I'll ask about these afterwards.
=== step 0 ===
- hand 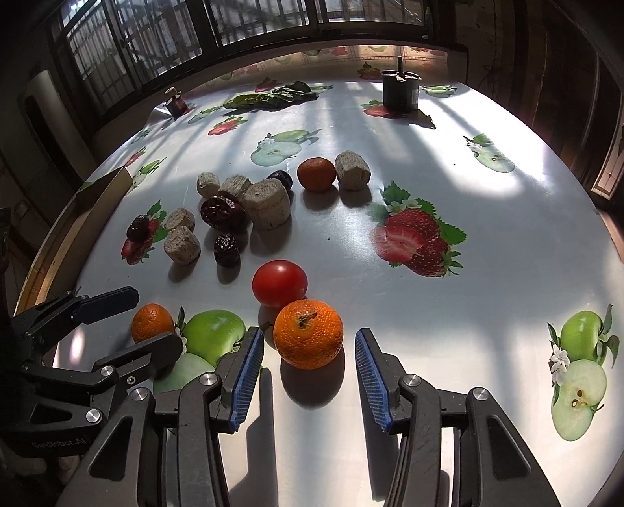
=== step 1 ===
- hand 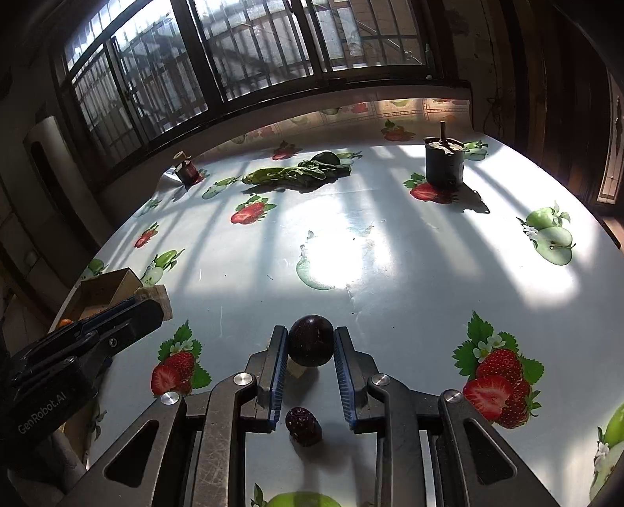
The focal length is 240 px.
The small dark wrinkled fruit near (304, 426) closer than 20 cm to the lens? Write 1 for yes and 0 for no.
1
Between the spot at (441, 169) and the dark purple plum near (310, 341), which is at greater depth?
spot at (441, 169)
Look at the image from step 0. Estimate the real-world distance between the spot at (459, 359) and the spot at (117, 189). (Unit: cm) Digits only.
45.8
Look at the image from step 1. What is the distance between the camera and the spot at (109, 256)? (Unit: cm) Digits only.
40.8
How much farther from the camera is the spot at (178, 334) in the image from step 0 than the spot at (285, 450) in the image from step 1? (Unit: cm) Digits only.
2.7
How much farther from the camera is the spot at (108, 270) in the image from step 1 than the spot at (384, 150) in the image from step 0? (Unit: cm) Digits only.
14.1
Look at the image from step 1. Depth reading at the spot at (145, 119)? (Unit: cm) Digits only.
118.9
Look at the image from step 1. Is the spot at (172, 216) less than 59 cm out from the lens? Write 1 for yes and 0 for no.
1
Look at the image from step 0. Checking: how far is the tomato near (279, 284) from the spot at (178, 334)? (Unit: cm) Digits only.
8.6
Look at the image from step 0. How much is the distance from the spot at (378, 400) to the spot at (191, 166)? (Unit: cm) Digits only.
33.1
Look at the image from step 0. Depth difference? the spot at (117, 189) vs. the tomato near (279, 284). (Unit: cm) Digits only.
15.7
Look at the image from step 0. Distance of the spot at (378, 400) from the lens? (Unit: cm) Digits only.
7.0
